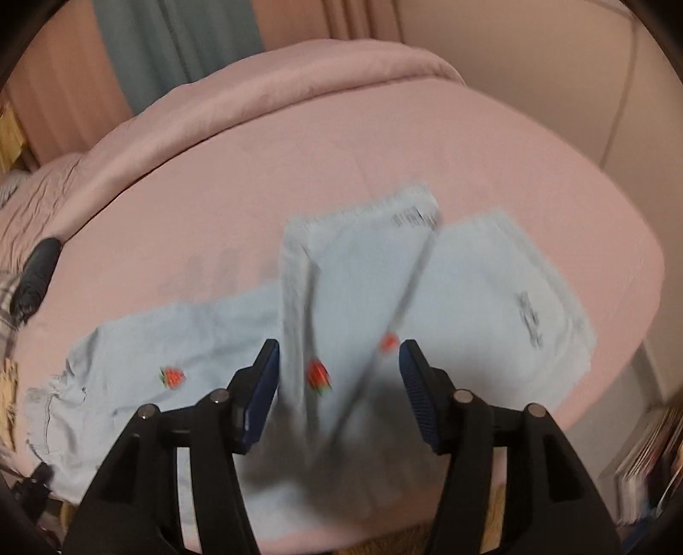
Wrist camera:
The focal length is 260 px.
| depth to the spot at pixel (488, 173) | 256 mm |
| camera-to-spot at pixel (180, 261) distance | 267 mm |
| the spot at pixel (291, 211) distance to camera | 269 mm |
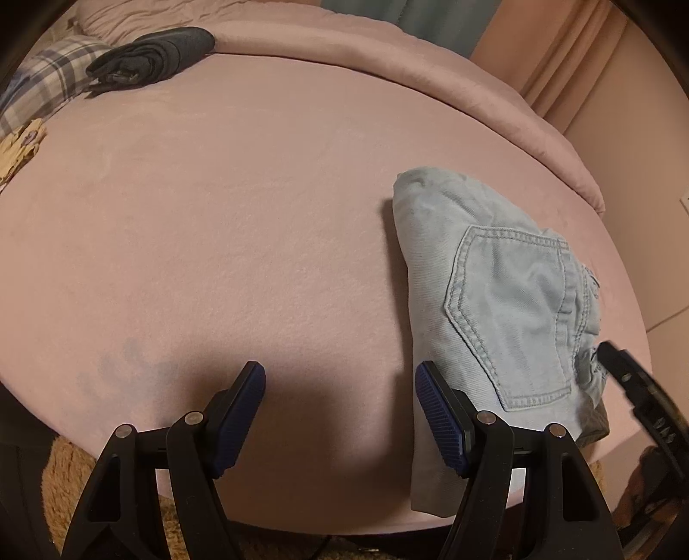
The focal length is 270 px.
| depth to the spot at pixel (324, 163) | 219 mm |
| camera-to-spot at pixel (539, 326) distance | 140 mm |
| the spot at pixel (131, 161) distance to camera | 165 mm |
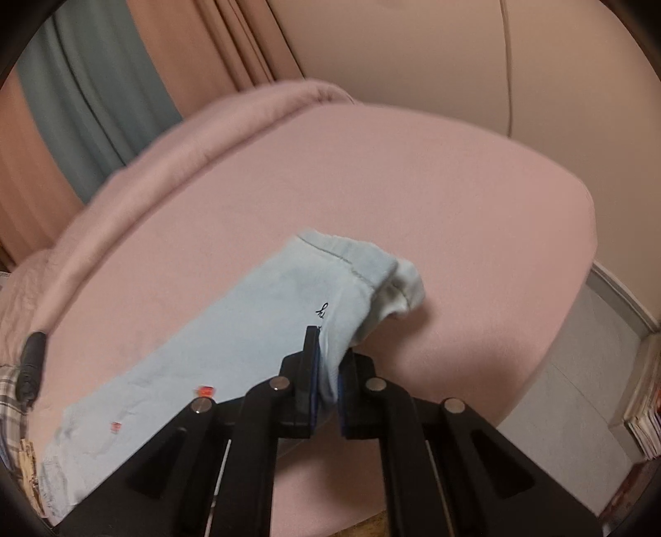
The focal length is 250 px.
| depth to the spot at pixel (437, 216) | 202 mm |
| camera-to-spot at pixel (404, 332) distance | 152 mm |
| the spot at pixel (393, 291) distance to camera | 132 mm |
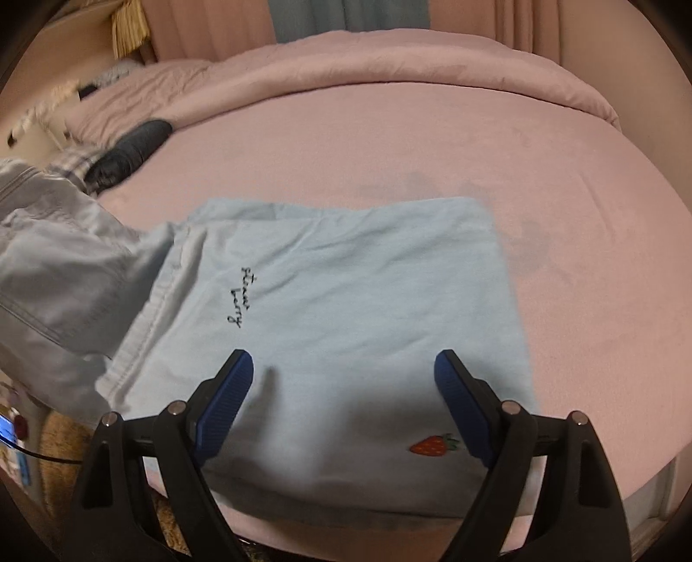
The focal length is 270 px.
| depth to the spot at pixel (337, 237) | 159 mm |
| camera-to-spot at pixel (328, 359) distance | 127 mm |
| the spot at pixel (365, 73) distance to camera | 424 mm |
